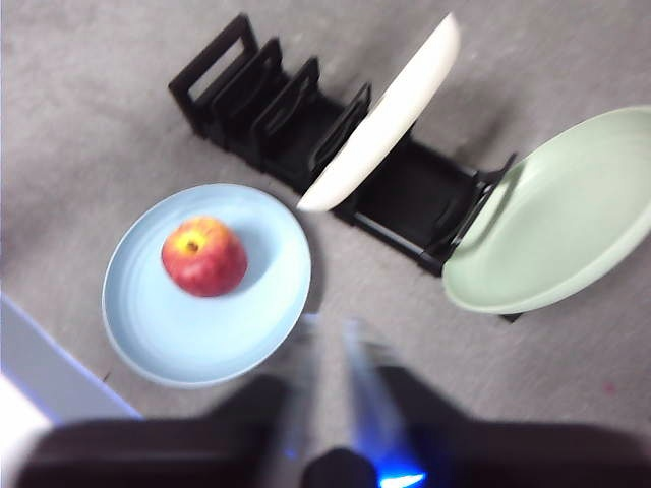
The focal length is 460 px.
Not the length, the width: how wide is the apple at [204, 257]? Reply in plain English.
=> It measures about 0.074 meters.
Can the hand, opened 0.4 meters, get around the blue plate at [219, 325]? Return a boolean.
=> true
